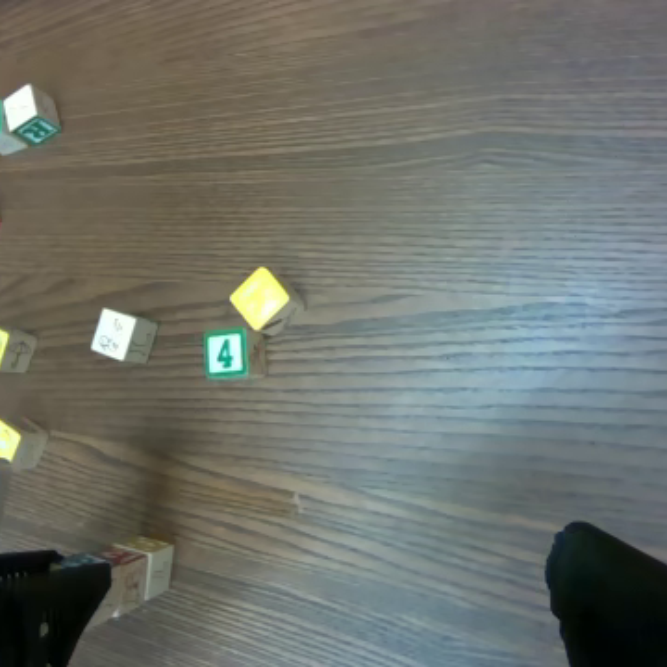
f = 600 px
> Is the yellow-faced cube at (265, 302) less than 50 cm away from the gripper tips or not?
Yes
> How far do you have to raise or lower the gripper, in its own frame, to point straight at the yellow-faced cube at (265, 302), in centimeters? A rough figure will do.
The TCP, moving up or down in the end effector's frame to center on the yellow-faced cube at (265, 302), needs to go 7 cm down.
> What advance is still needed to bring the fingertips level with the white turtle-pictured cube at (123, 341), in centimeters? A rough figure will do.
Something like 30 cm.
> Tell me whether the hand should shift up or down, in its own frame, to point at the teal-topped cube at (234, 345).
In gripper coordinates, the vertical direction toward the teal-topped cube at (234, 345) is down.
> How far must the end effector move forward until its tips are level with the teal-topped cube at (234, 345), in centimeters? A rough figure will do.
Approximately 26 cm.
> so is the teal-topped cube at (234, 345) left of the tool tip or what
Yes
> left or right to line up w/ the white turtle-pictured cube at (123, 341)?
From what I can see, left.
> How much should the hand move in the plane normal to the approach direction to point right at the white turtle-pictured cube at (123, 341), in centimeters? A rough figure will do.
The gripper should go 10 cm left and 11 cm down.
